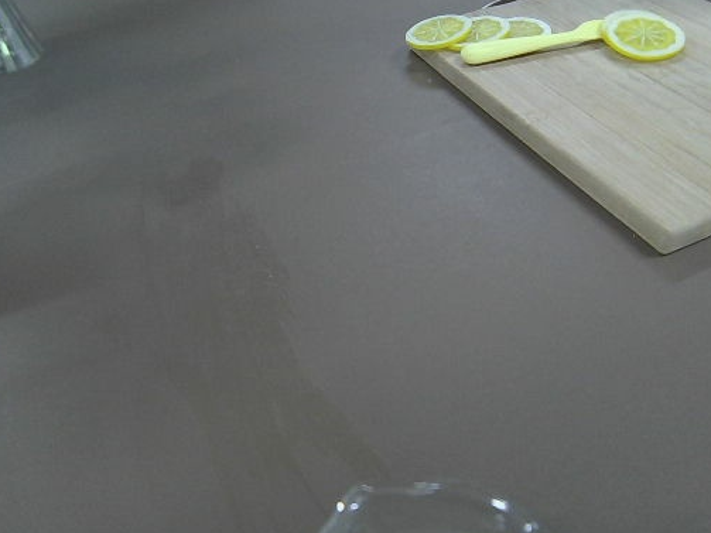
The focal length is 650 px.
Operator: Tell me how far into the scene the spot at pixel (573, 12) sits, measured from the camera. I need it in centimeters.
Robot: 57.4
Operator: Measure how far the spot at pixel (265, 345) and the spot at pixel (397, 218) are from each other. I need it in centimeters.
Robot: 12.5
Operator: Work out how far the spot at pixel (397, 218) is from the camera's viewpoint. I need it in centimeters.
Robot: 42.2
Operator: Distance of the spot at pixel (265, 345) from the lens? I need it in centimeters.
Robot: 35.7
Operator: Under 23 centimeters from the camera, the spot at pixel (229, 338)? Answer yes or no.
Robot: No
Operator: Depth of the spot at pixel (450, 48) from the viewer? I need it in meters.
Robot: 0.546
